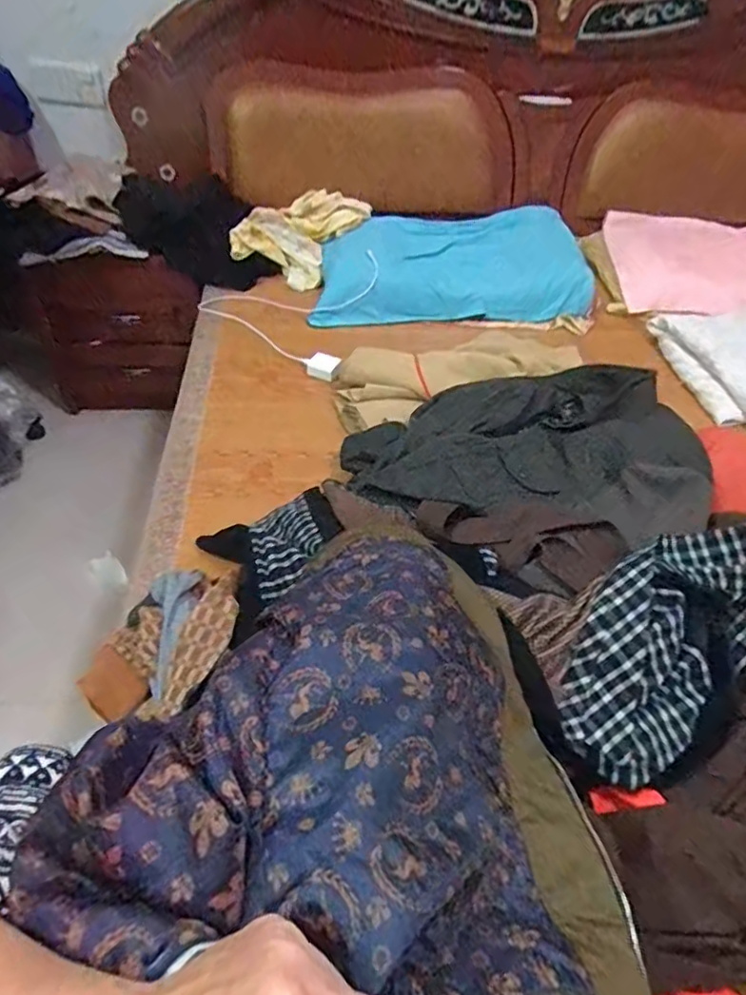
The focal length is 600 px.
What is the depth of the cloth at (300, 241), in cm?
148.2
